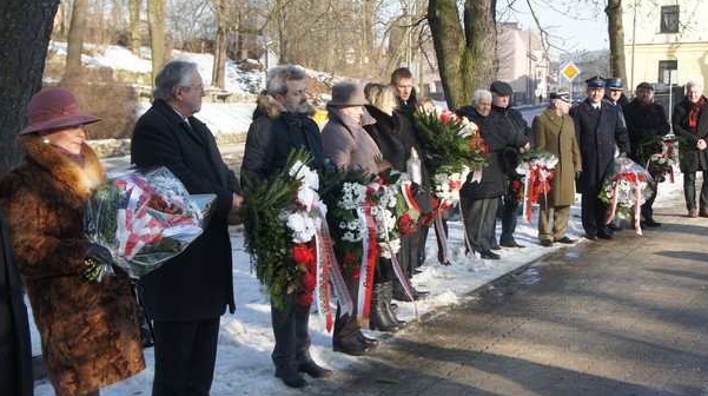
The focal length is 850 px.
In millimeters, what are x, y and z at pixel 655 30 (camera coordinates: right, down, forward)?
(20100, -11200, 57359)

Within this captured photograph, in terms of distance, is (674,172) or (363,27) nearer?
(674,172)

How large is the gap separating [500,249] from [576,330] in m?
3.63

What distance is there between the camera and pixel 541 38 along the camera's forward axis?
52.0 feet

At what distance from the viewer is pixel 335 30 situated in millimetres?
36308

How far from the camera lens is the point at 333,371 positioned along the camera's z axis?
6007 millimetres

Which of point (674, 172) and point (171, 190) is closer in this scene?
point (171, 190)

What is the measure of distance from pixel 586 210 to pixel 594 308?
13.4 ft

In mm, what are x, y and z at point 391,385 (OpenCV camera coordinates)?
(254, 1273, 5756)

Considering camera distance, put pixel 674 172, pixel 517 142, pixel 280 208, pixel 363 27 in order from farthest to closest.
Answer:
pixel 363 27, pixel 674 172, pixel 517 142, pixel 280 208

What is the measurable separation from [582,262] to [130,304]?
23.0ft

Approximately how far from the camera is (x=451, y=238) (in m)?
11.1

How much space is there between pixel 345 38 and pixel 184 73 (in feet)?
119

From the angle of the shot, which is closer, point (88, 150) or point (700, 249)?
point (88, 150)

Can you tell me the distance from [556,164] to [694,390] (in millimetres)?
5493

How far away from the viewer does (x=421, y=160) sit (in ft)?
26.1

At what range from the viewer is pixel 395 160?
24.1 feet

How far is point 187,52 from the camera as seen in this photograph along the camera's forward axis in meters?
50.0

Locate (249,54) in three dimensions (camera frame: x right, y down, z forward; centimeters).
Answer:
(-679, -927, 5469)

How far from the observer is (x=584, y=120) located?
1145 cm

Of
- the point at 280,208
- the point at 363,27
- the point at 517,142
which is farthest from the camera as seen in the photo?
the point at 363,27

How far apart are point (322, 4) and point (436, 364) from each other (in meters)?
25.0

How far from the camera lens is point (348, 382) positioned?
5.81 m
